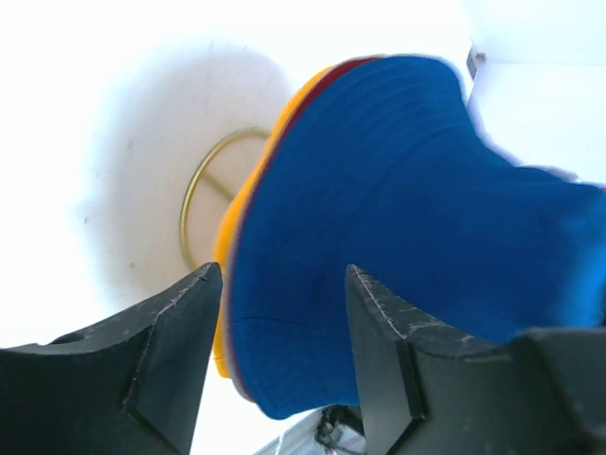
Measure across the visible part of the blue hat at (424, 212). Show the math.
Actual size ≈ 15.5 cm
Edges: (230, 276), (547, 172)
Size in pixels = sqrt((547 - 230)^2 + (276 - 172)^2) = 334 px
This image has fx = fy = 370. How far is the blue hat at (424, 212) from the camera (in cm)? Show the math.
Distance = focal length * actual size / size in pixels = 370 * 15.5 / 334 = 17.2 cm
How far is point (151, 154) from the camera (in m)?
0.25
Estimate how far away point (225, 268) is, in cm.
18.4
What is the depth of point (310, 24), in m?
0.34
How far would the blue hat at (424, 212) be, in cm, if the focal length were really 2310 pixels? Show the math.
Distance = focal length * actual size / size in pixels = 2310 * 15.5 / 334 = 107.2 cm
